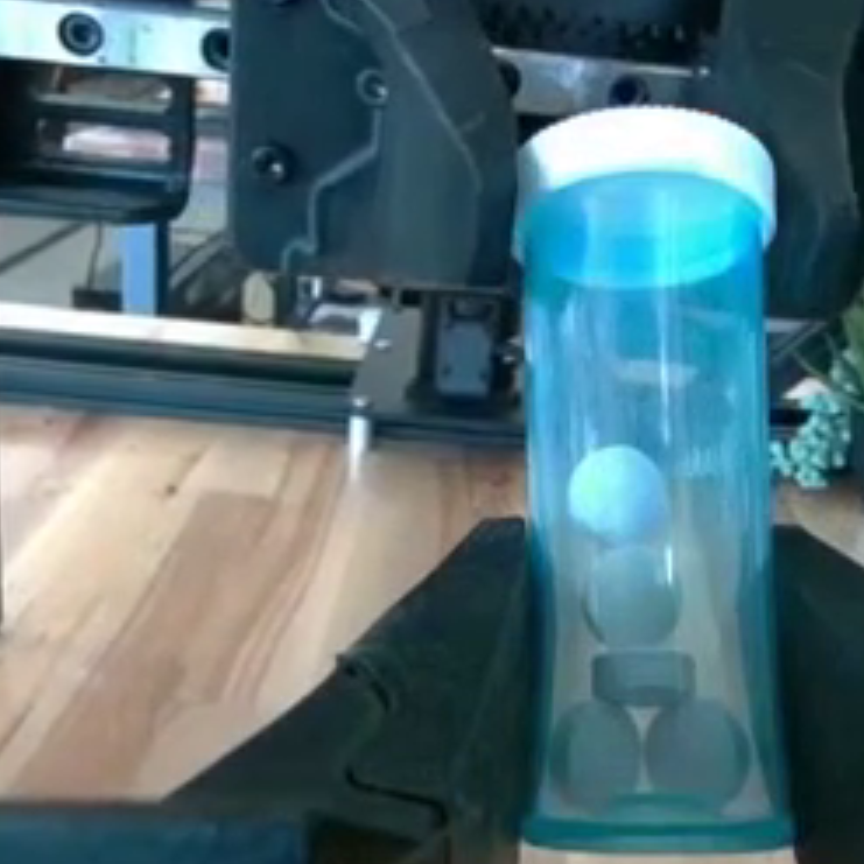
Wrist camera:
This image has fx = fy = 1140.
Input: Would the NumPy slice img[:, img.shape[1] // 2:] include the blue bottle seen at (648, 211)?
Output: Yes.
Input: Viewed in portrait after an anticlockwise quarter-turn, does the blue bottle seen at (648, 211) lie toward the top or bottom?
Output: Top.
